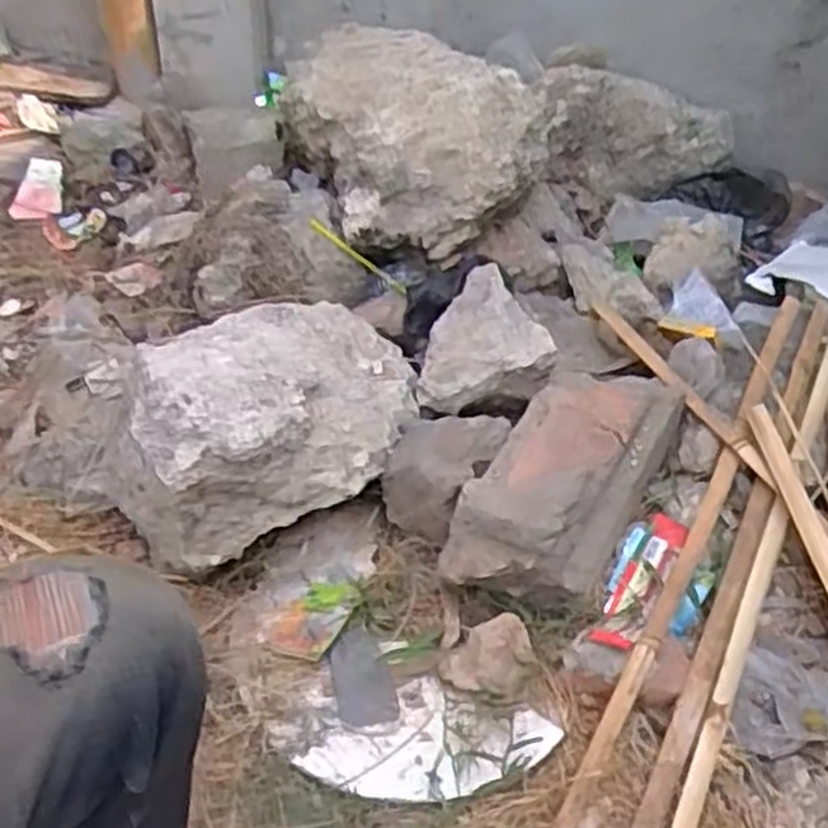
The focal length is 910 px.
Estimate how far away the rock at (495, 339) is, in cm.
114.7
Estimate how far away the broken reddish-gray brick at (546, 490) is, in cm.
102.5
